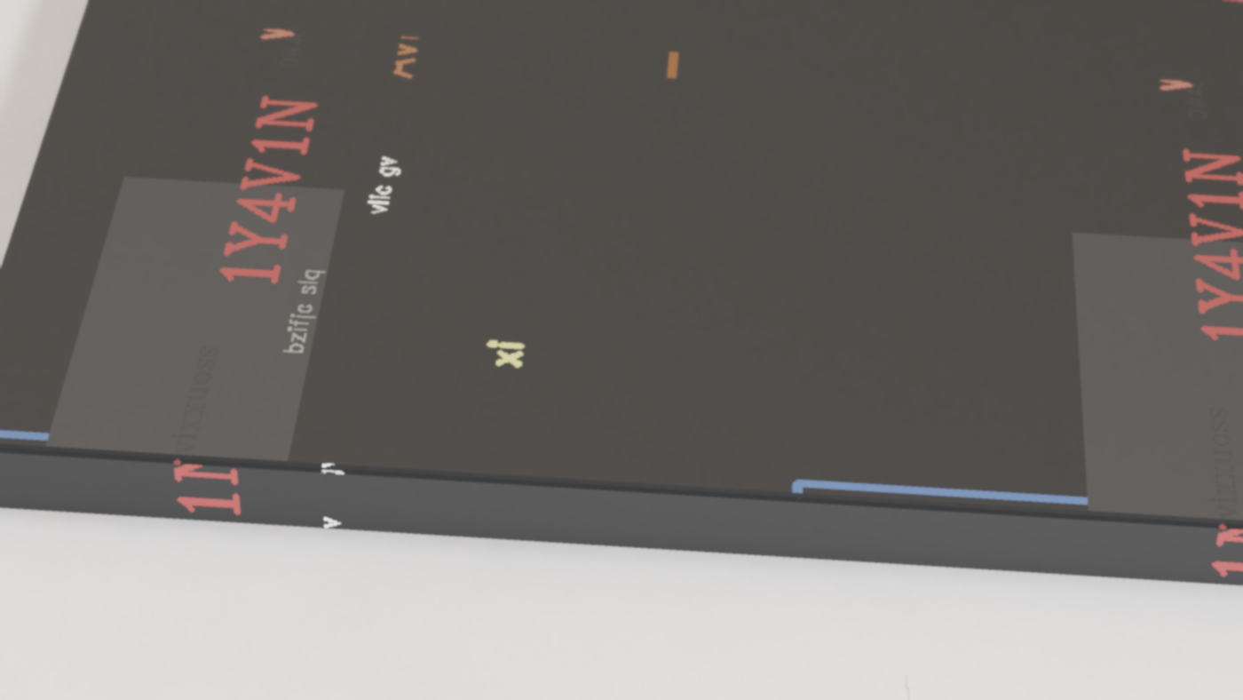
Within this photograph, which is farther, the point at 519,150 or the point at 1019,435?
the point at 519,150

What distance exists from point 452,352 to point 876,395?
0.213 ft

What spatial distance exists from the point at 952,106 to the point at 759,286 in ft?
0.190

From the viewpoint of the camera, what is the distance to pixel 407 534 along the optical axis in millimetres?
477

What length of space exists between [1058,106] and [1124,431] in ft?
0.260

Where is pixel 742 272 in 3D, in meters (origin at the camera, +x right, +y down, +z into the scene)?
(0.019, -0.012, 0.503)

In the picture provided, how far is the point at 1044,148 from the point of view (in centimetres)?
52.8

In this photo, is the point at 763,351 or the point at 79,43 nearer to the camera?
the point at 763,351

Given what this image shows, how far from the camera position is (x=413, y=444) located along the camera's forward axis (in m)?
0.473

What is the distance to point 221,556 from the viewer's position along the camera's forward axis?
472mm

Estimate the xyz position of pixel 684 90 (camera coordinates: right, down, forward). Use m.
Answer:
(0.011, -0.044, 0.538)

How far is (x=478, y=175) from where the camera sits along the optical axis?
1.706 feet

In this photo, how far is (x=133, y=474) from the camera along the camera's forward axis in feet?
1.550

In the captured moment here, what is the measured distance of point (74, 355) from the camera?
48.6cm

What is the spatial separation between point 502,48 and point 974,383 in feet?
0.364

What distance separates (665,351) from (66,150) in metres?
0.108

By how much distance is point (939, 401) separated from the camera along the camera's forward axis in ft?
1.581

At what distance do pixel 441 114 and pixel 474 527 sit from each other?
0.286 feet

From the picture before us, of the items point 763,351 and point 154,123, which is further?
point 154,123

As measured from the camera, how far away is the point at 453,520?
18.67 inches

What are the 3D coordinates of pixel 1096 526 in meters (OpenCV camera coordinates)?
(0.069, 0.026, 0.466)
